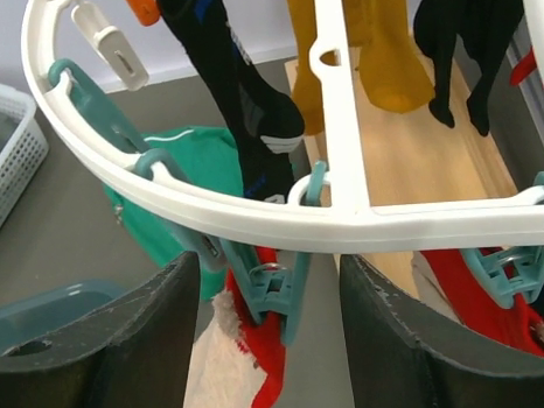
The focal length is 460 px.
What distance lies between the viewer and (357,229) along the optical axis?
0.427 ft

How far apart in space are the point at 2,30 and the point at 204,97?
0.33 meters

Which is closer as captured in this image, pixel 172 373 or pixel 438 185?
pixel 172 373

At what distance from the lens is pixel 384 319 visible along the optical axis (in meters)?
0.09

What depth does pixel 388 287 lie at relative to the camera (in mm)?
111

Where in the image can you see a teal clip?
(274, 282)

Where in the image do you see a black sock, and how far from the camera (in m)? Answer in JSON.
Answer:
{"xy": [232, 89], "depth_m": 0.392}

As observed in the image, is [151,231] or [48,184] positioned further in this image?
[48,184]

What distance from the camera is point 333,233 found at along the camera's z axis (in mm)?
132

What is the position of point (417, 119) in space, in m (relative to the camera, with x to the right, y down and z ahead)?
(0.214, -0.124, 0.666)

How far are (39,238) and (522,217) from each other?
0.73 m

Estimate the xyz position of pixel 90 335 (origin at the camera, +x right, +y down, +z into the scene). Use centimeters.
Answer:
(-3.2, 2.3, 8.2)

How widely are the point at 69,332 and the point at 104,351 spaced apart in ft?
0.05

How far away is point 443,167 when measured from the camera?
62.8cm

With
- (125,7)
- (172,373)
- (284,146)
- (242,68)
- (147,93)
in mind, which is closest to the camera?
(172,373)

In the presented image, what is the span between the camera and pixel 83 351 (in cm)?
7.2

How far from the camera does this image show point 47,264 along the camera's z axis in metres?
0.69

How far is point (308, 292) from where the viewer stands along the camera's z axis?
1.967 ft

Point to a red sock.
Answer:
(479, 317)

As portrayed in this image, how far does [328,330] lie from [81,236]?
399mm
